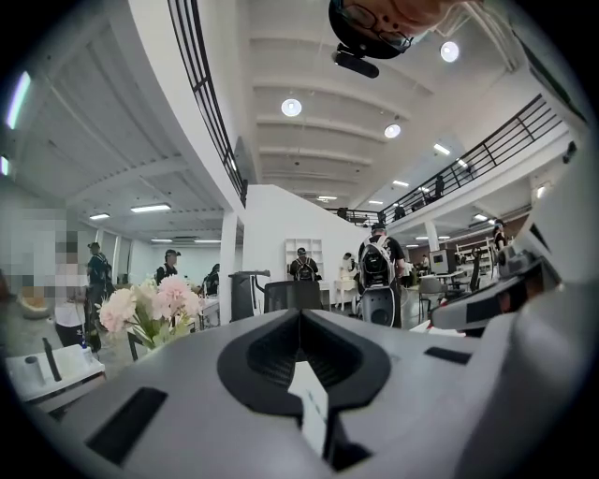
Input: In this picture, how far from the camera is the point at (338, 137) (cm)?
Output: 533.4
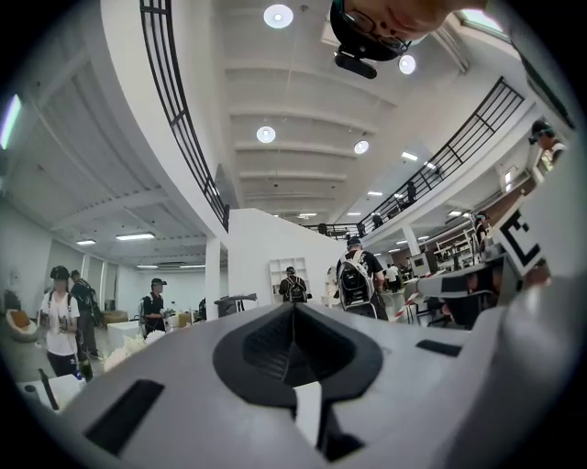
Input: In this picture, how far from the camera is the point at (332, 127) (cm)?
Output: 468.0
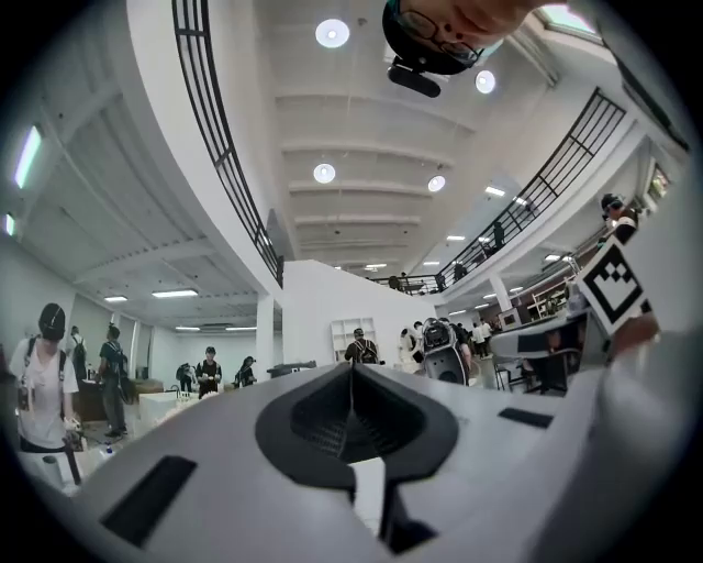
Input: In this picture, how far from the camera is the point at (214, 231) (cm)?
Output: 146.0
